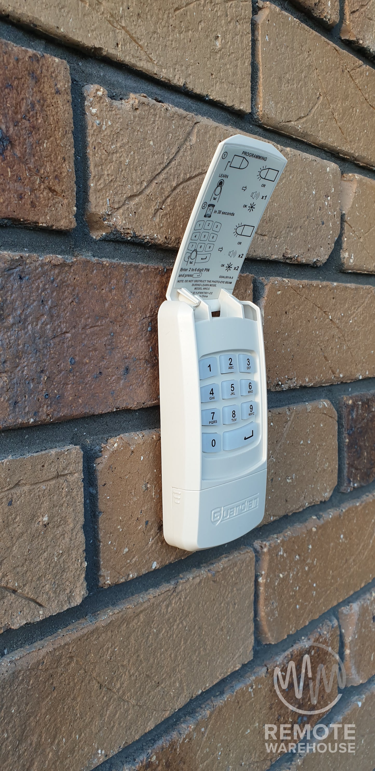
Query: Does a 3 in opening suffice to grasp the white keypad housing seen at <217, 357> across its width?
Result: yes
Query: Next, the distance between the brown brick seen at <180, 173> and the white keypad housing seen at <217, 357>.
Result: about 4.7 in
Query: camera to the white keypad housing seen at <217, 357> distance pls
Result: about 15.9 in
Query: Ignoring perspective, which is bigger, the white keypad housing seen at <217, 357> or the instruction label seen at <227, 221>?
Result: the white keypad housing
